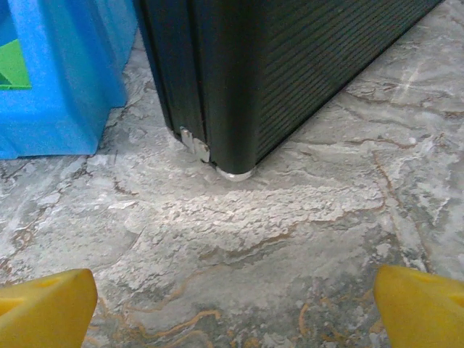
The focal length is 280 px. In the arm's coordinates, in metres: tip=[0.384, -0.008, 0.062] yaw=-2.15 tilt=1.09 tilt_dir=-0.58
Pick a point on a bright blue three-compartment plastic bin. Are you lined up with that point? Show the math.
Bright blue three-compartment plastic bin: at (76, 43)
Spot straight below the gripper: (236, 311)
Offset right in the picture ≈ -0.078 m
Offset up in the picture ≈ 0.109 m
Picture right, in the arm's axes = (cos(yaw), sin(yaw)) = (cos(-2.15), sin(-2.15)) = (-0.547, -0.837)
Picture up, in the arm's axes = (-sin(yaw), cos(yaw)) = (0.837, -0.547)
Move = offset right × picture right + offset up × picture up = -0.078 × (-0.547, -0.837) + 0.109 × (0.837, -0.547) = (0.134, 0.006) m
Target = tip + move = (0.384, -0.008) + (0.134, 0.006) = (0.518, -0.002) m
Length of the move = √(0.134² + 0.006²) = 0.134 m
Lined up (within 0.02 m)? 0.134 ≥ 0.02, so no
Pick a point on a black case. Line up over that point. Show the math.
Black case: at (243, 69)
Spot straight below the gripper: (236, 311)
Offset right in the picture ≈ 0.004 m
Offset up in the picture ≈ 0.058 m
Picture right, in the arm's axes = (cos(yaw), sin(yaw)) = (cos(-2.15), sin(-2.15)) = (-0.547, -0.837)
Picture up, in the arm's axes = (-sin(yaw), cos(yaw)) = (0.837, -0.547)
Move = offset right × picture right + offset up × picture up = 0.004 × (-0.547, -0.837) + 0.058 × (0.837, -0.547) = (0.046, -0.035) m
Target = tip + move = (0.384, -0.008) + (0.046, -0.035) = (0.430, -0.043) m
Length of the move = √(0.046² + (-0.035)²) = 0.058 m
Lined up already (within 0.02 m)? 0.058 ≥ 0.02, so no
